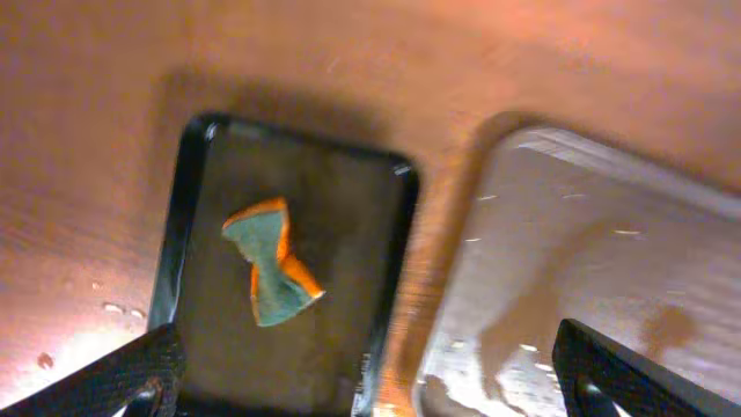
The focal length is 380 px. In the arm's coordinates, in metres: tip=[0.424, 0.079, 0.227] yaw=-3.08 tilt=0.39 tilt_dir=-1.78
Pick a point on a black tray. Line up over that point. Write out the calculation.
Black tray: pixel (336, 209)
Where the gripper would land: (340, 226)
Error right in the image ~ -0.004 m
Error up in the image ~ 0.015 m
Image right, in the arm's axes = (cos(yaw), sin(yaw)) = (cos(-3.08), sin(-3.08)) = (-0.998, -0.062)
Image up, in the arm's axes = (-sin(yaw), cos(yaw)) = (0.062, -0.998)
Move = error right * image right + error up * image up = -0.004 * (-0.998, -0.062) + 0.015 * (0.062, -0.998) = (0.005, -0.015) m
Goal = tip + move = (0.424, 0.079) + (0.005, -0.015) = (0.429, 0.064) m
Distance to move = sqrt(0.005**2 + (-0.015)**2) = 0.016 m
Lined up before the move (within 0.02 m)? 0.016 < 0.02, so yes
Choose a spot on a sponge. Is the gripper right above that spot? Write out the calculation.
Sponge: pixel (272, 278)
Where the gripper would land: (340, 226)
Error right in the image ~ -0.055 m
Error up in the image ~ -0.039 m
Image right, in the arm's axes = (cos(yaw), sin(yaw)) = (cos(-3.08), sin(-3.08)) = (-0.998, -0.062)
Image up, in the arm's axes = (-sin(yaw), cos(yaw)) = (0.062, -0.998)
Move = error right * image right + error up * image up = -0.055 * (-0.998, -0.062) + (-0.039) * (0.062, -0.998) = (0.052, 0.042) m
Goal = tip + move = (0.424, 0.079) + (0.052, 0.042) = (0.476, 0.121) m
Distance to move = sqrt(0.052**2 + 0.042**2) = 0.067 m
Lined up (within 0.02 m)? 0.067 >= 0.02, so no
